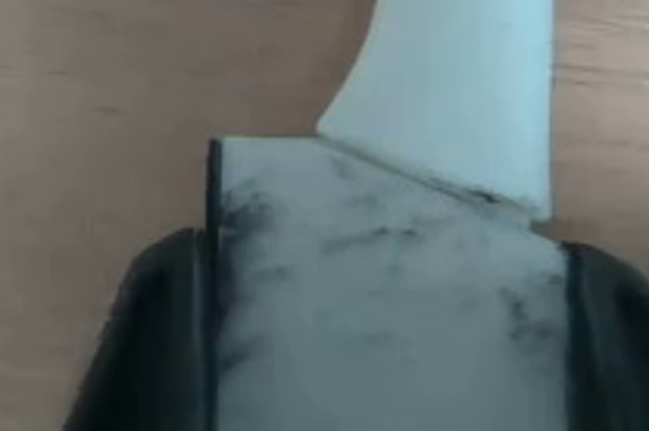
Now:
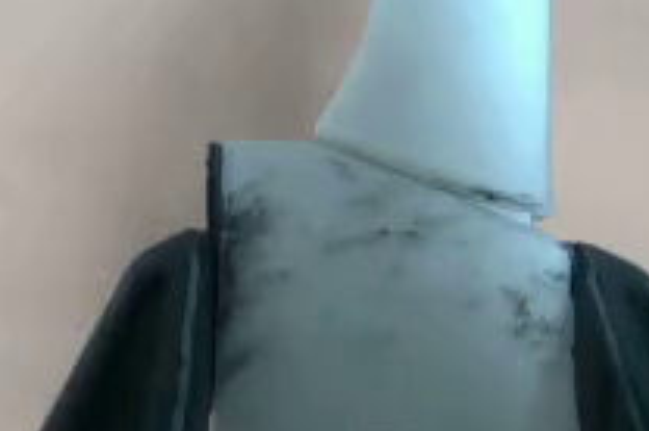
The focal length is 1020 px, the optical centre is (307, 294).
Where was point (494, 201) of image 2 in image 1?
moved
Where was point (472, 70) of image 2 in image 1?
moved
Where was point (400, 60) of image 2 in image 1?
moved
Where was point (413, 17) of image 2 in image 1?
moved
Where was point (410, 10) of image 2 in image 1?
moved
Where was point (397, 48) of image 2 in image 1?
moved
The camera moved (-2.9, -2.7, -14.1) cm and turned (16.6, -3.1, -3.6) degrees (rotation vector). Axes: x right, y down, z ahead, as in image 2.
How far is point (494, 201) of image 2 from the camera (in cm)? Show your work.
Same point in image 1: it moved, so can't triangulate
Depth ~ 12.0 cm
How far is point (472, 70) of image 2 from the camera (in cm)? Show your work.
Same point in image 1: it moved, so can't triangulate
Depth ~ 12.0 cm
